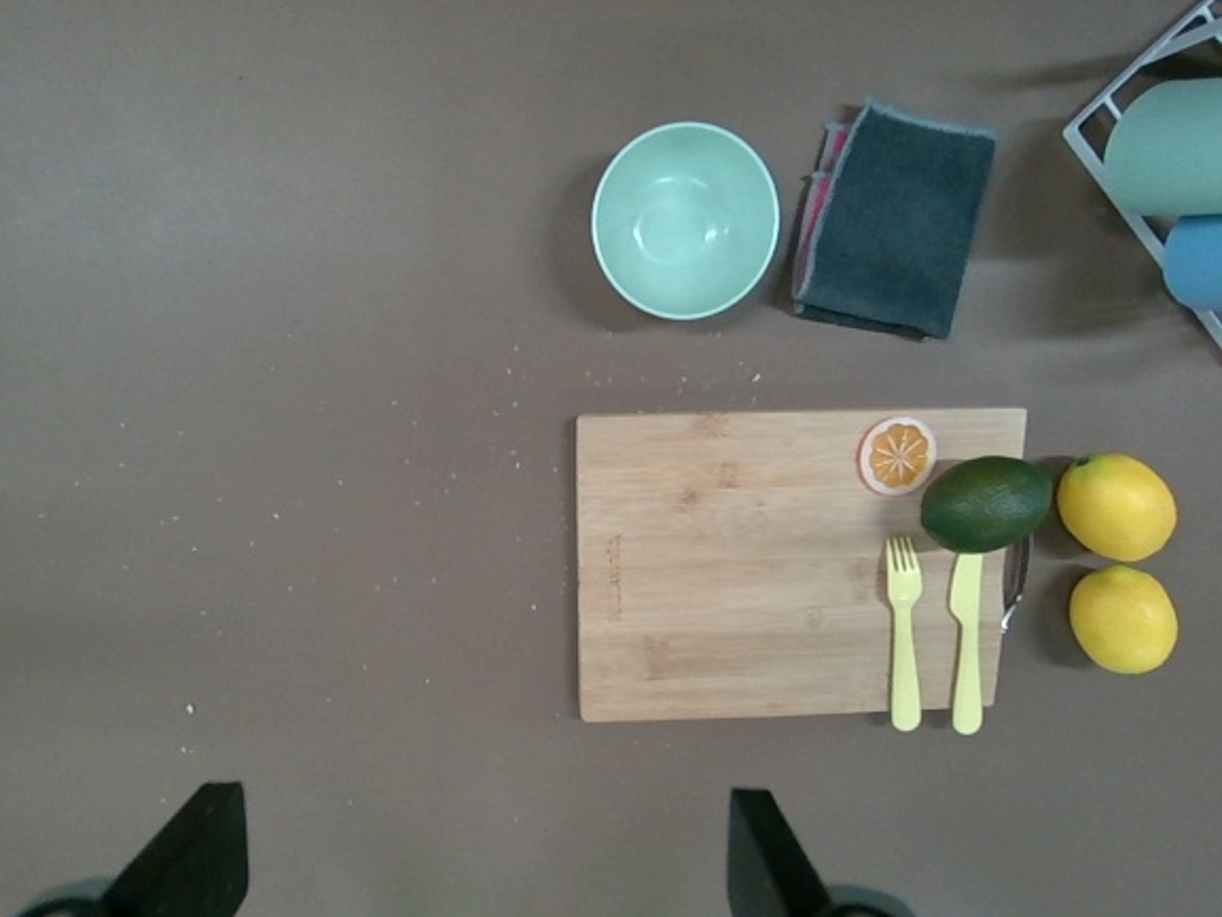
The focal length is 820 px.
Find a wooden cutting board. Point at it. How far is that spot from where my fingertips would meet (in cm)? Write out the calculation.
Where the fingertips would meet: pixel (495, 808), depth ~ 16.4 cm
Wooden cutting board: pixel (729, 528), depth ~ 60.5 cm
Ahead = object depth - fingertip depth = 60.5 - 16.4 = 44.1 cm
Right of the fingertips ~ 14.4 cm
Down from the fingertips ~ -4.6 cm
Total distance = sqrt(ahead**2 + right**2 + down**2) = sqrt(44.1**2 + 14.4**2 + (-4.6)**2) = 46.6 cm
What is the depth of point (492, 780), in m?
0.665
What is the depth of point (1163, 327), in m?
0.595
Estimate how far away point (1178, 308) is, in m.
0.592
